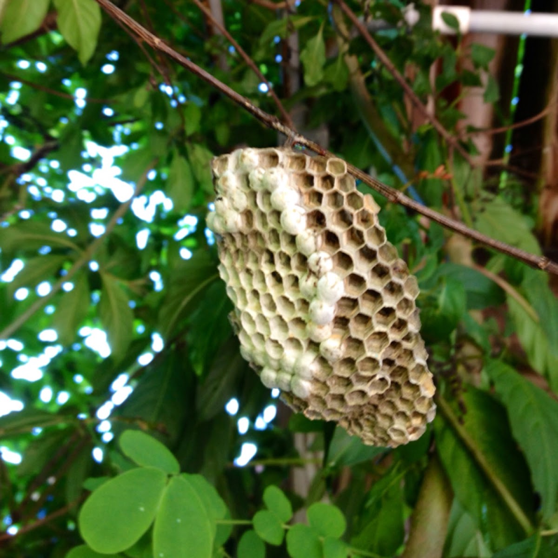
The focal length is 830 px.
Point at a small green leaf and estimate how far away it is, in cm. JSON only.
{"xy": [115, 315], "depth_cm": 64.2}
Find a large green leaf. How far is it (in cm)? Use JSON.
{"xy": [497, 462], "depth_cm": 47.9}
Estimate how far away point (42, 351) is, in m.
0.863
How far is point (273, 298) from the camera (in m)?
0.370
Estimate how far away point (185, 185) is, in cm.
60.7
